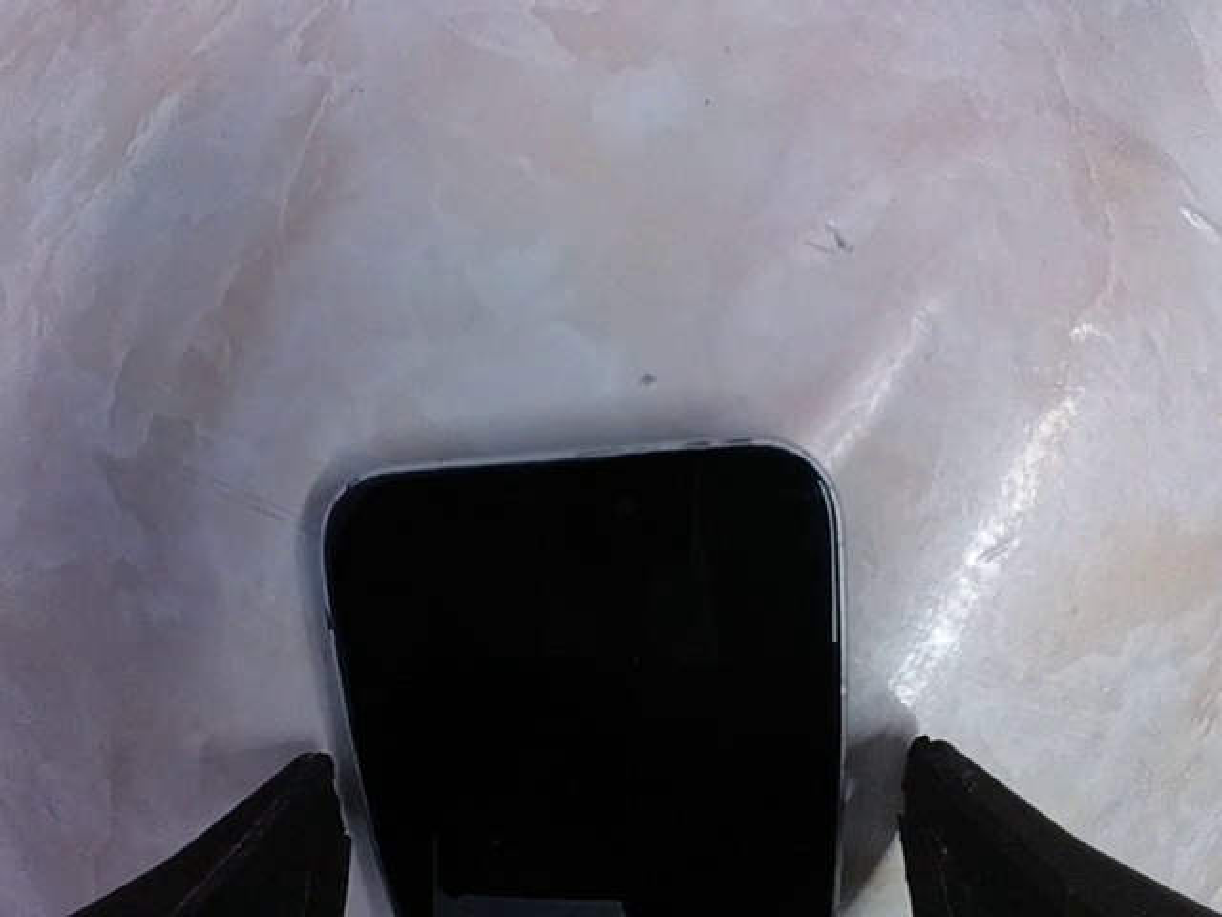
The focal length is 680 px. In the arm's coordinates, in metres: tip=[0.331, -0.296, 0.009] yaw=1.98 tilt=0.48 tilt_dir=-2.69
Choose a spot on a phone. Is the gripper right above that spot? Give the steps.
Phone: pixel (592, 644)
Spot straight below the gripper: (621, 793)
Error right in the picture ≈ -0.004 m
Error up in the picture ≈ 0.024 m
Picture right, in the arm's axes = (cos(yaw), sin(yaw)) = (cos(1.98), sin(1.98)) = (-0.398, 0.917)
Picture up, in the arm's axes = (-sin(yaw), cos(yaw)) = (-0.917, -0.398)
Move = error right × picture right + error up × picture up = -0.004 × (-0.398, 0.917) + 0.024 × (-0.917, -0.398) = (-0.020, -0.013) m
Target = tip + move = (0.331, -0.296) + (-0.020, -0.013) = (0.311, -0.309) m
Distance to move = √((-0.020)² + (-0.013)²) = 0.024 m
Lined up (within 0.02 m)? 0.024 ≥ 0.02, so no
